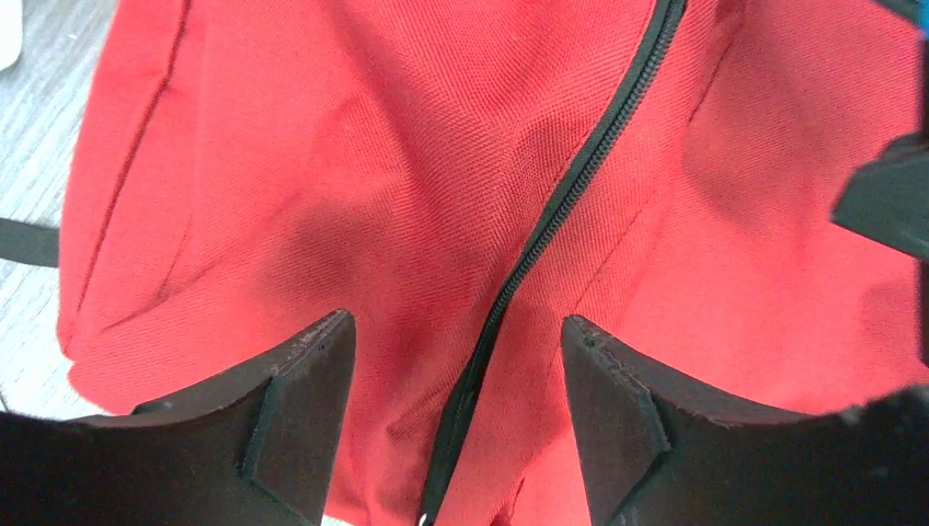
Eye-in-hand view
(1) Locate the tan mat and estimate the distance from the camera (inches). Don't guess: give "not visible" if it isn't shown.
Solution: not visible
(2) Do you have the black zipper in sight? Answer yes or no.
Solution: Yes
